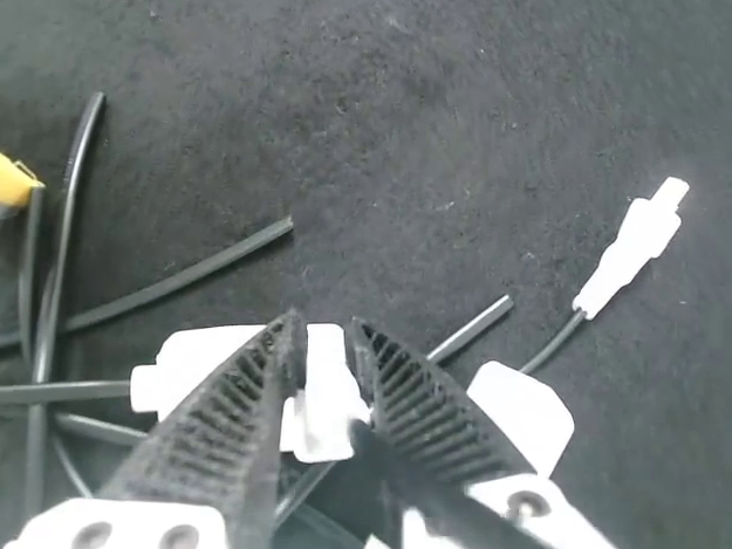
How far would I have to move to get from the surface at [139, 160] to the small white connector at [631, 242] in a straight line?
Close to 16.2 centimeters.
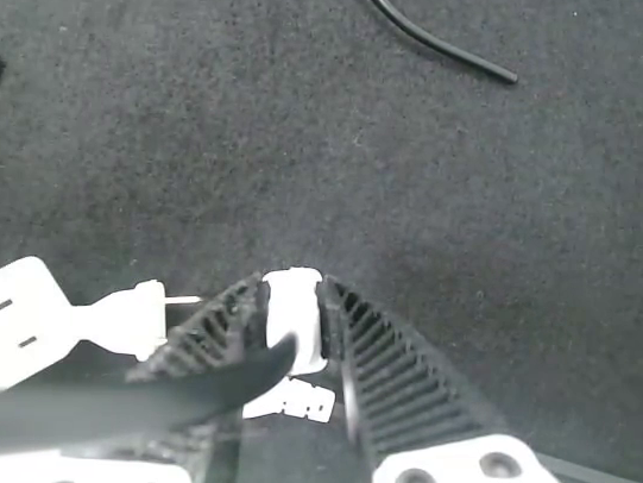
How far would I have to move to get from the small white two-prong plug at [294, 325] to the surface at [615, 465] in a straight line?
Close to 12.0 centimeters.
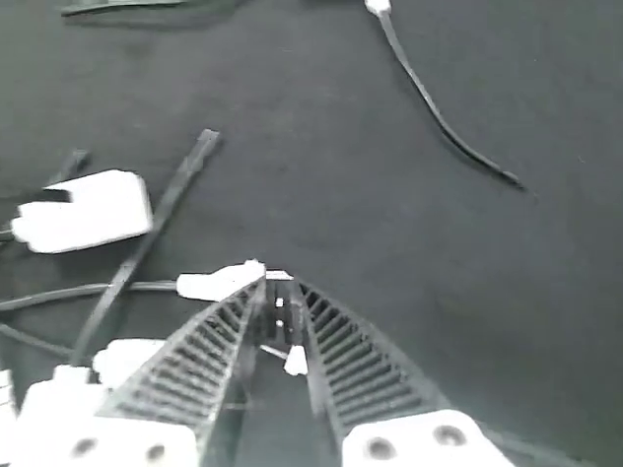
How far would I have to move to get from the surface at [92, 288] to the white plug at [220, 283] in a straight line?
Close to 6.1 centimeters.
